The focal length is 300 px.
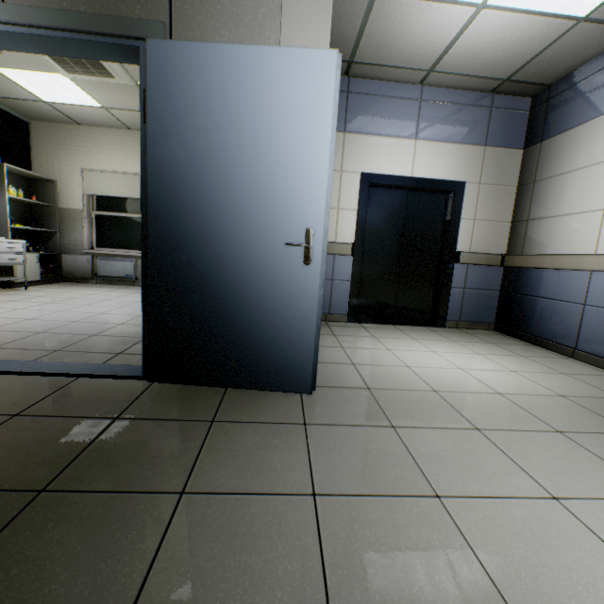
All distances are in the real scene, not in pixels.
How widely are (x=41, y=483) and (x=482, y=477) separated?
180 cm

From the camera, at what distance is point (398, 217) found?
4.41 meters

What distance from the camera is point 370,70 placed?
3.81m

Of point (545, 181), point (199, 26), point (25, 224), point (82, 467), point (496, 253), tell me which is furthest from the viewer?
point (25, 224)

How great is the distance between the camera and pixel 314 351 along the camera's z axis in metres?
1.92

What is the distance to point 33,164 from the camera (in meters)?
6.34

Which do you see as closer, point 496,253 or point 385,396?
point 385,396

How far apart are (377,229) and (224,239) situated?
3.09 metres

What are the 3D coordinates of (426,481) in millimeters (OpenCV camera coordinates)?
(529, 766, 1287)

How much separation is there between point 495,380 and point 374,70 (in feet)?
12.7

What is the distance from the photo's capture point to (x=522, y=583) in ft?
2.93

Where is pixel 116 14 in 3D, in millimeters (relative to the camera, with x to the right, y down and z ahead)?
(-1075, -1666, 1751)

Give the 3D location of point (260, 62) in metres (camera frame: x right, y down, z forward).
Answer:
(-0.23, -1.34, 1.69)

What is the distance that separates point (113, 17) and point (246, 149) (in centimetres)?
106

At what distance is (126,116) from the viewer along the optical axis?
5.68 metres

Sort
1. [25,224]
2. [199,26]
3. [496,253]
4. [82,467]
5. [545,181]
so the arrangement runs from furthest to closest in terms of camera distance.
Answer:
[25,224] → [496,253] → [545,181] → [199,26] → [82,467]

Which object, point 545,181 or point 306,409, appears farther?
point 545,181

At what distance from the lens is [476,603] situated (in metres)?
0.83

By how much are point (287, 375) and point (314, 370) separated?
19cm

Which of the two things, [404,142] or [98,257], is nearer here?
[404,142]

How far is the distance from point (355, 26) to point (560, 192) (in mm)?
3022

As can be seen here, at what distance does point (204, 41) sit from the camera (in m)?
1.68

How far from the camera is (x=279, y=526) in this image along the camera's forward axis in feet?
3.37
